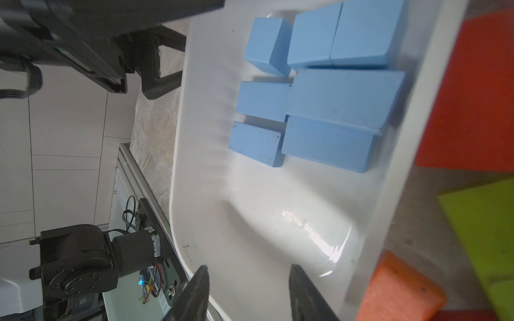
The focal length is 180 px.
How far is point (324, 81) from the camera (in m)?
0.12
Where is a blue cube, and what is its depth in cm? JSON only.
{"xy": [372, 27], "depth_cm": 9.7}
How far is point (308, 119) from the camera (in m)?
0.13
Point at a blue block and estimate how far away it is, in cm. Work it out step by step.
Pixel: (352, 98)
Opposite edges: (293, 81), (395, 104)
Size in the image = sqrt((395 - 293)**2 + (104 - 81)**2) = 105 px
Real size ~ 6.3 cm
Depth = focal length * real size / size in the image = 180 * 6.3 / 105 = 10.8 cm
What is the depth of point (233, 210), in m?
0.21
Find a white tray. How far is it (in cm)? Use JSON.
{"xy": [257, 217], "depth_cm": 18.9}
